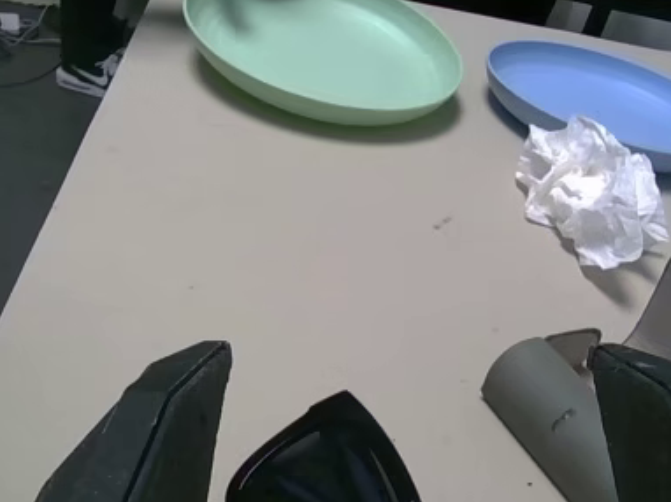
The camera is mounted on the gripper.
| the white tissue near <591, 188>_width | 0.07 metres |
| far object the white tissue near <591, 188> vs the blue plate near <548, 83> | the blue plate |
| true distance the blue plate near <548, 83> to the white tissue near <591, 188> | 0.22 metres |
